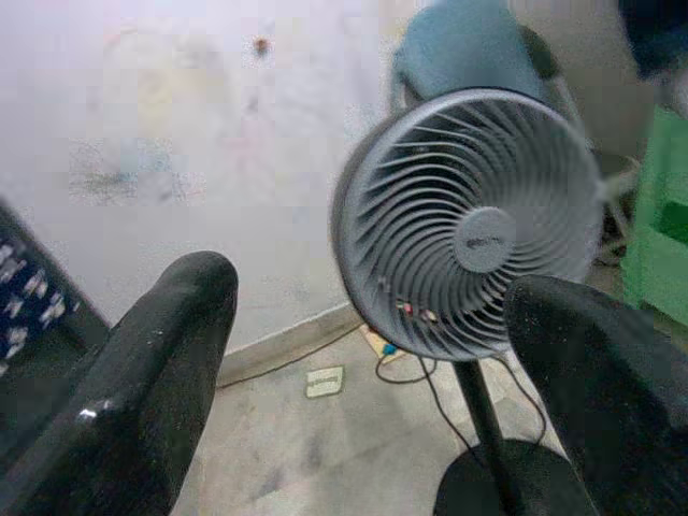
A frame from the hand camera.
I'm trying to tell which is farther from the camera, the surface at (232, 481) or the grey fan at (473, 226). The surface at (232, 481) lies farther out.
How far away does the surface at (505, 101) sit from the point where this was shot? 36.2 centimeters or so.
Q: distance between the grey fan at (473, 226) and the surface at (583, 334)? That's roughly 31.5 centimeters.
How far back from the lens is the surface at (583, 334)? About 7.5 centimeters from the camera.
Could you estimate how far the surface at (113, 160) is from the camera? That's 104.5 centimeters.
